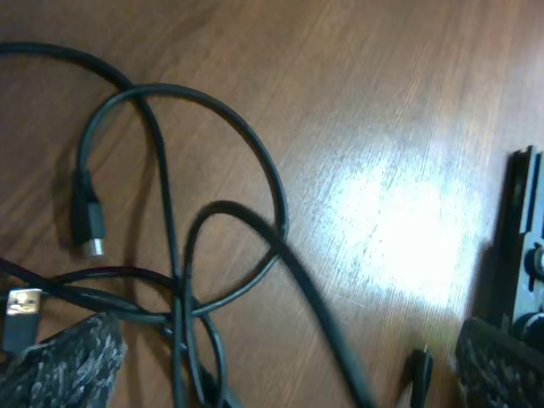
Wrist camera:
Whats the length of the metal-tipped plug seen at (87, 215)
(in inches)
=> About 2.1 in.
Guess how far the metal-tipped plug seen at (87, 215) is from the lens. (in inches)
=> Looks like 8.2 in.
